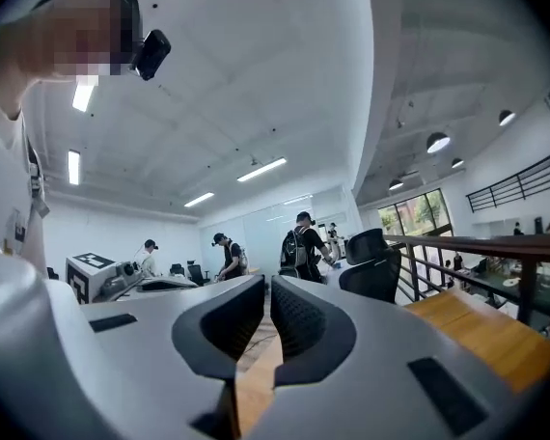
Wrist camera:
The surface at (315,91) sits seven feet from the camera.
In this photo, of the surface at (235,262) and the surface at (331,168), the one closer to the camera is the surface at (235,262).
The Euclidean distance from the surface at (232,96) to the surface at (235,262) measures ten feet.
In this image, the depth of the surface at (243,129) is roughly nine feet.
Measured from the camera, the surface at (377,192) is seventeen feet away.
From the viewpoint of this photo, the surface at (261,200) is fifteen feet away.
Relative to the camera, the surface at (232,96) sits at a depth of seven feet.
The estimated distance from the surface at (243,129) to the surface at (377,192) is eighteen feet.
